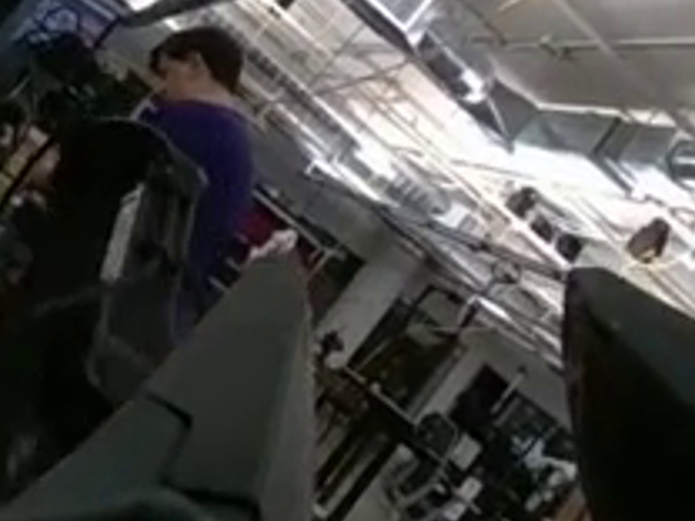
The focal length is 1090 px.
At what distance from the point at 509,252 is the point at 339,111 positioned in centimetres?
118.8

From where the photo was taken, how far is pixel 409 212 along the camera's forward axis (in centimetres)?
582.6

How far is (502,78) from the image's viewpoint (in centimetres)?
587.0

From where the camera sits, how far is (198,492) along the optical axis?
0.064m

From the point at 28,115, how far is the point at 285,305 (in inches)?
91.46

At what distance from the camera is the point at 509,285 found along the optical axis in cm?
569.4

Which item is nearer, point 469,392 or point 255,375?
point 255,375

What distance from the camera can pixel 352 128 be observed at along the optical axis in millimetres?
5895

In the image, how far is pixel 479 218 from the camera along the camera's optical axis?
5794 mm

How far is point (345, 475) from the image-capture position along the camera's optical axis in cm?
546.1

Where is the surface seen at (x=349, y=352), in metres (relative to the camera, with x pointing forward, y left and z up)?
(5.638, -0.009, -0.456)

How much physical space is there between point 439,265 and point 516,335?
546 millimetres

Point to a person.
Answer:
(188, 118)

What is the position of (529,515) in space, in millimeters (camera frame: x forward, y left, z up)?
(5243, -853, -1183)

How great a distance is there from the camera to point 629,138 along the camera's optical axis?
5.423 m

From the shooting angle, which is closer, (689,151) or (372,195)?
(689,151)

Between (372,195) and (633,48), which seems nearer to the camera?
(633,48)

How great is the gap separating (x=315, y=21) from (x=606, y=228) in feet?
6.294
